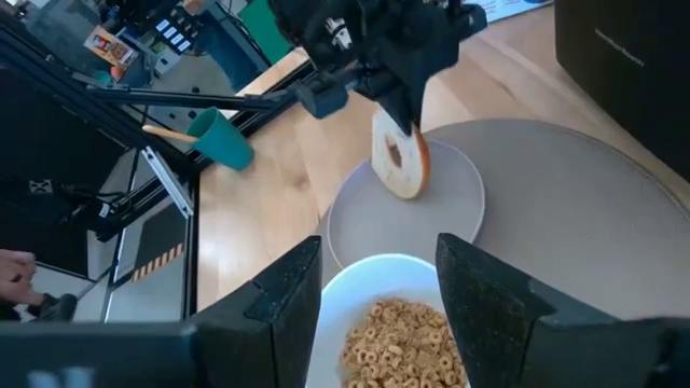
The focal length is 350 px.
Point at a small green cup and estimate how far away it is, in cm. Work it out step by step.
Pixel: (221, 143)
Edge pixels: (196, 118), (245, 168)
Size in the image = √((245 - 196)² + (168 - 118)²) = 70 px
Real size ≈ 11.8 cm
Depth = focal length · real size / size in the image = 350 · 11.8 / 70 = 59.0 cm
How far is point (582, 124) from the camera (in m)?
0.35
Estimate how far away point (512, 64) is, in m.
0.44
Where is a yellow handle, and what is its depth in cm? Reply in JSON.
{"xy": [159, 130], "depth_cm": 52.3}
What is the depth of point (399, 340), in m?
0.30
